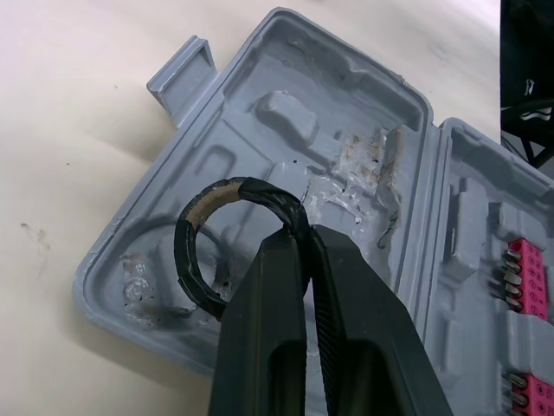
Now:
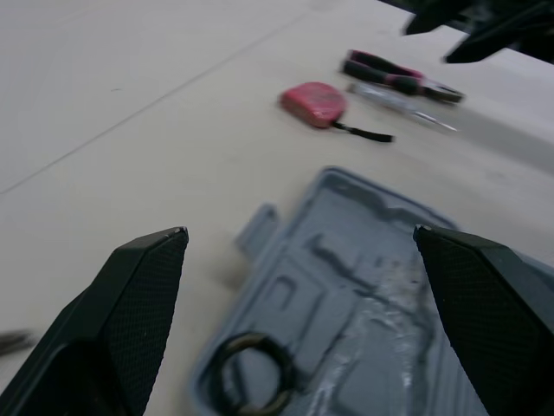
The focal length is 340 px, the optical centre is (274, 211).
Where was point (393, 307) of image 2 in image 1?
[352, 187]
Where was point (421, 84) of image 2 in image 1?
out of view
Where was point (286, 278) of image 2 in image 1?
[223, 148]
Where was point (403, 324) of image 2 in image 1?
[362, 207]
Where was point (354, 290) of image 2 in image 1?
[308, 167]
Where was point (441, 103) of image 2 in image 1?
out of view
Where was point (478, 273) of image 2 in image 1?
on the gripper
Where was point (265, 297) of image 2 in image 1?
[194, 170]
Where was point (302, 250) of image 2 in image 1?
[244, 115]
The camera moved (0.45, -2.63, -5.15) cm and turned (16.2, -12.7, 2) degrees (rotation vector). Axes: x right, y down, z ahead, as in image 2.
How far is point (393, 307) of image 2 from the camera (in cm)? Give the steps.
Match in image 1: (352, 187)
Lens distortion: small
Without the rotation = (352, 187) rotated by (-16.2, 12.7, -2) degrees = (441, 282)
Parallax in x = 441 - 393 = 48 px
Pixels from centre = 441 - 274 = 167 px
Depth = (focal length * move right - pixels from centre * move ahead) / parallax = (340 * 0.45 - 167 * (-5.15)) / 48 = (153 - (-860.05)) / 48 = 1013.05 / 48 = 21.1 cm
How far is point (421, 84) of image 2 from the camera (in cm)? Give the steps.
Match in image 1: out of view, so can't triangulate
Depth ~ 41.8 cm
